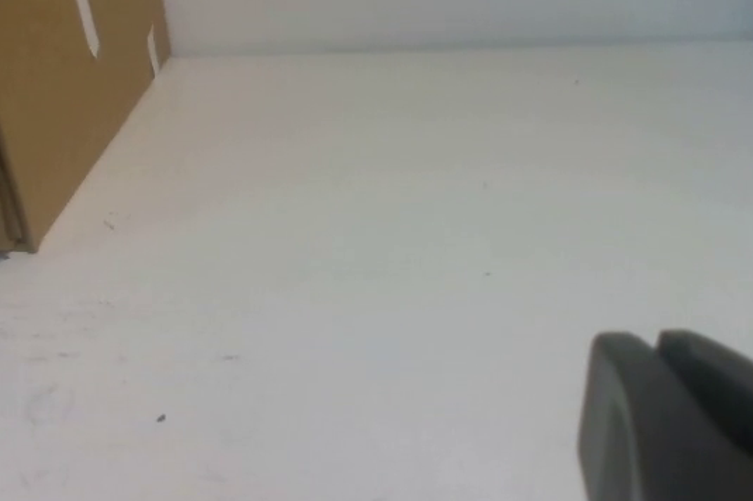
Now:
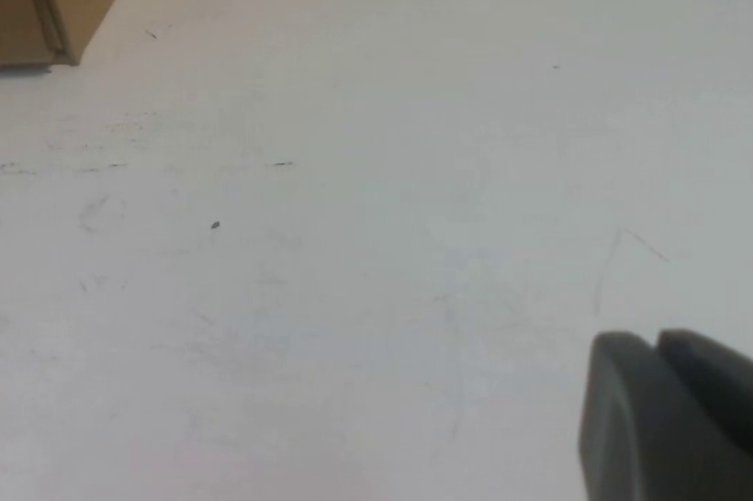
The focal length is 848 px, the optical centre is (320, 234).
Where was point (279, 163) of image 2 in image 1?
[225, 357]
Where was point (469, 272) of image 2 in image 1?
[404, 472]
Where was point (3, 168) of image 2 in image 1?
out of view
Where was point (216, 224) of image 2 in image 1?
[162, 417]
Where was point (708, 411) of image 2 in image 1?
on the gripper
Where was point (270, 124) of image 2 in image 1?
[219, 317]
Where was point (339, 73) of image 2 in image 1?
[286, 269]
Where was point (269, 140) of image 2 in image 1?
[217, 332]
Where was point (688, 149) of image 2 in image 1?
hidden
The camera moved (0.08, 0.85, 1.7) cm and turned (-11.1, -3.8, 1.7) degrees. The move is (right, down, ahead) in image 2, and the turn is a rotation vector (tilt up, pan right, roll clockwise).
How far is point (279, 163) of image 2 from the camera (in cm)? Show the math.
Same point in image 1: (225, 357)
Lens distortion: small
With the camera's turn undone = (225, 357) rotated by (11.1, 3.8, -1.7) degrees = (284, 193)
Shift in y = 193 - 163 = 30 px
Pixels from centre = 193 - 234 = -41 px
Depth = (focal length × move down - pixels from centre × move ahead) / shift = (848 × 0.85 - (-41) × 1.7) / 30 = (720.8 - (-69.7)) / 30 = 790.5 / 30 = 26.4 cm
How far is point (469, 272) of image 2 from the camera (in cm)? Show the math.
Same point in image 1: (404, 472)
Lens distortion: small
With the camera's turn undone = (404, 472) rotated by (11.1, 3.8, -1.7) degrees = (462, 300)
Shift in y = 300 - 272 = 28 px
Pixels from centre = 300 - 234 = 66 px
Depth = (focal length × move down - pixels from centre × move ahead) / shift = (848 × 0.85 - 66 × 1.7) / 28 = (720.8 - 112.2) / 28 = 608.6 / 28 = 21.7 cm
